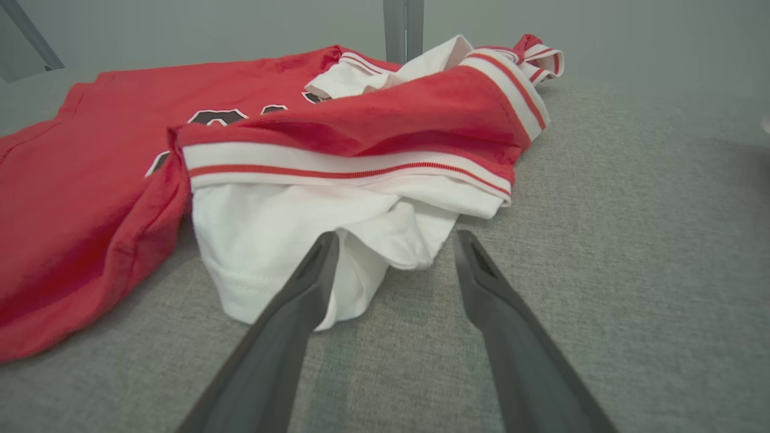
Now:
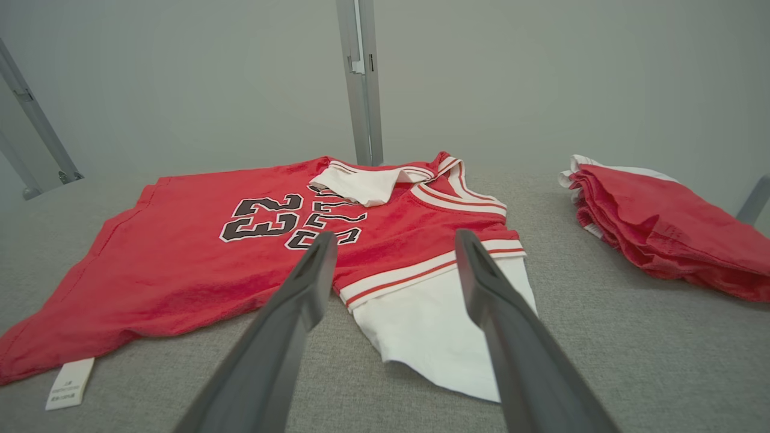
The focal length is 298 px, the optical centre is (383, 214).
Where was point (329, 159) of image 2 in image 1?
[342, 49]
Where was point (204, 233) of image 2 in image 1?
[125, 168]
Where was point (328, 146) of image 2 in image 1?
[348, 38]
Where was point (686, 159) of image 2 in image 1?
out of view
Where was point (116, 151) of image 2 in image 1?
[97, 40]
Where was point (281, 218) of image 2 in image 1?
hidden
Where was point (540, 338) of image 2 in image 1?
on the gripper
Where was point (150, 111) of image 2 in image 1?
out of view
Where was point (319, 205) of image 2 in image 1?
hidden
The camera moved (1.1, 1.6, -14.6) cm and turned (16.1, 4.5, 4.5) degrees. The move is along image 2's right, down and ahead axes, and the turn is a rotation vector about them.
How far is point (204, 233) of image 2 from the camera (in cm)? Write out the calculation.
In image 1: (125, 168)
Lens distortion: too large to triangulate
Estimated depth: about 32.3 cm
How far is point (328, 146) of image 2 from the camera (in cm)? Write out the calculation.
In image 1: (348, 38)
Lens distortion: small
With the camera's turn undone = (348, 38) rotated by (-16.1, -4.5, -4.5) degrees = (320, 139)
Shift in x = 320 - 328 = -8 px, too small to triangulate
Estimated depth: about 79.4 cm
